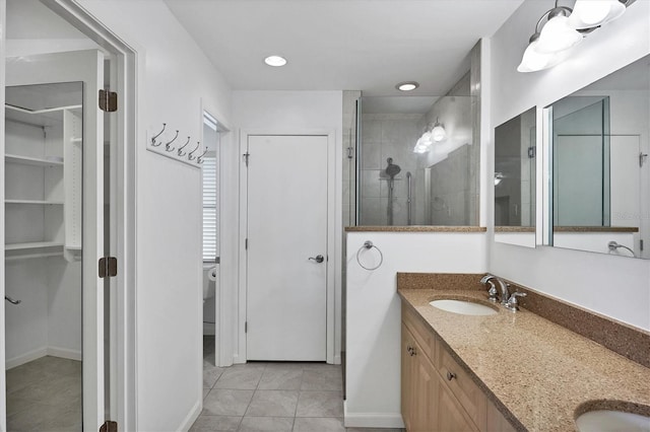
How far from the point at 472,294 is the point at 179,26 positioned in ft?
7.88

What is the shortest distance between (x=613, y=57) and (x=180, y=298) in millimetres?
2374

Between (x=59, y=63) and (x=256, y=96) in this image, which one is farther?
(x=256, y=96)

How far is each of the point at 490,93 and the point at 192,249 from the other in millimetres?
2202

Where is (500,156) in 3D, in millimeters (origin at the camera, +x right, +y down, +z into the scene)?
(1030, -349, 1970)

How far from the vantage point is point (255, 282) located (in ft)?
10.3

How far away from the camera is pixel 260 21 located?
80.4 inches

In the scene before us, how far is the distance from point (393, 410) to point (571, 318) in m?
1.26

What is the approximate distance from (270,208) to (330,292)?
3.15 feet

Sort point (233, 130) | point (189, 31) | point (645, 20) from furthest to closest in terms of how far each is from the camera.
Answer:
point (233, 130)
point (189, 31)
point (645, 20)

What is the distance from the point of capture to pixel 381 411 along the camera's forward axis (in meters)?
2.15

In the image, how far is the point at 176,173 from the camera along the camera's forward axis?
6.61ft

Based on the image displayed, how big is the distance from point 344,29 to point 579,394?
2.13 metres

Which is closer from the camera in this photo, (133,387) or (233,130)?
(133,387)

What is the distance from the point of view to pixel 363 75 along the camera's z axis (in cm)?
280

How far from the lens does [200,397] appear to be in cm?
234

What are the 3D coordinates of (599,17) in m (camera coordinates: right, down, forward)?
(0.94, -0.68, 1.14)

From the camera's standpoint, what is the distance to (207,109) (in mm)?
2467

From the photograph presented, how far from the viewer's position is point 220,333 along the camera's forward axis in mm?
3043

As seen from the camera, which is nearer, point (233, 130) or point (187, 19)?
point (187, 19)

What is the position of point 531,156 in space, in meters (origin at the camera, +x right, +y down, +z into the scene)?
(1.02, -0.29, 1.66)

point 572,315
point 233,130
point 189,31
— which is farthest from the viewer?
point 233,130

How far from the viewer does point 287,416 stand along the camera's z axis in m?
2.29
